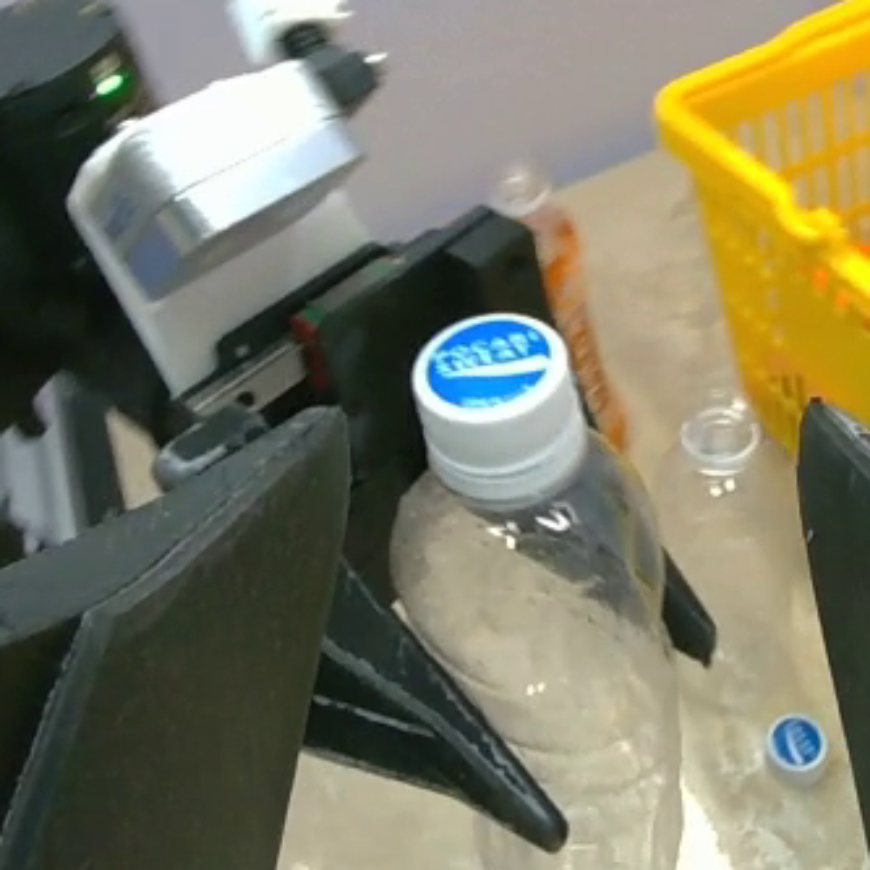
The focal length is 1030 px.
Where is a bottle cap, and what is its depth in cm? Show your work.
Pixel: (798, 745)
Endpoints: (799, 714), (799, 782)
Size in the image = 782 - 714 = 68 px
Real size ≈ 3.2 cm
Depth = focal length * real size / size in the image = 1030 * 3.2 / 68 = 48.5 cm
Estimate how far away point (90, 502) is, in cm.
71.6
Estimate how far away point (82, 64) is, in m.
0.24
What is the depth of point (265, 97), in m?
0.19
